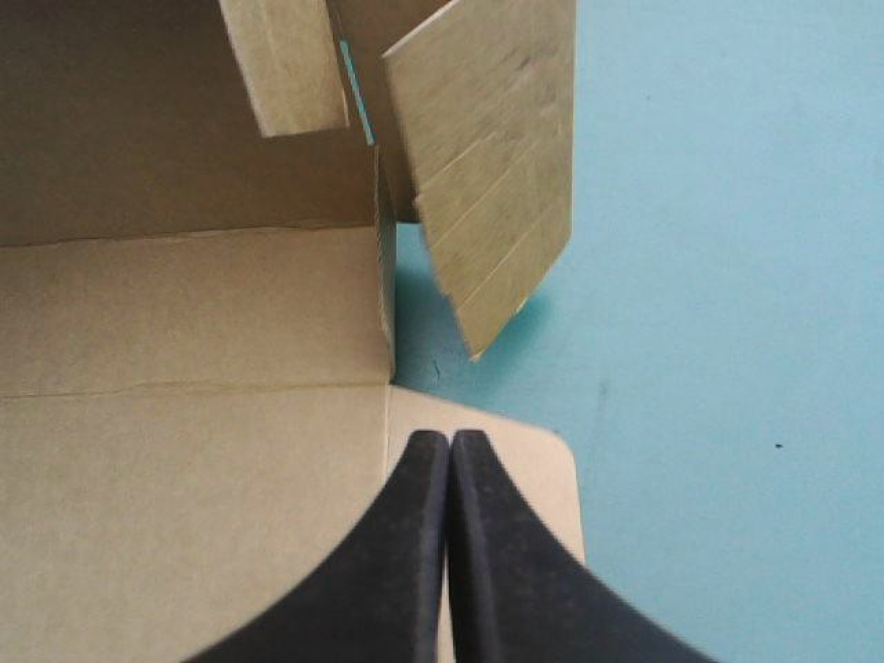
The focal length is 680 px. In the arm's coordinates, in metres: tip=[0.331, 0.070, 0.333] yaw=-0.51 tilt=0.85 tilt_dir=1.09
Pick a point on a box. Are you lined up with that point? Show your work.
Box: at (203, 417)
Spot straight below the gripper: (457, 595)
Error right in the picture ≈ -0.143 m
Error up in the picture ≈ 0.090 m
Picture right, in the arm's axes = (cos(yaw), sin(yaw)) = (cos(-0.51), sin(-0.51)) = (0.873, -0.488)
Picture up, in the arm's axes = (-sin(yaw), cos(yaw)) = (0.488, 0.873)
Move = error right · picture right + error up · picture up = -0.143 · (0.873, -0.488) + 0.090 · (0.488, 0.873) = (-0.081, 0.148) m
New position = tip + move = (0.331, 0.070) + (-0.081, 0.148) = (0.250, 0.218) m
Length of the move = √((-0.081)² + 0.148²) = 0.169 m
Lined up (within 0.02 m)? 0.169 ≥ 0.02, so no
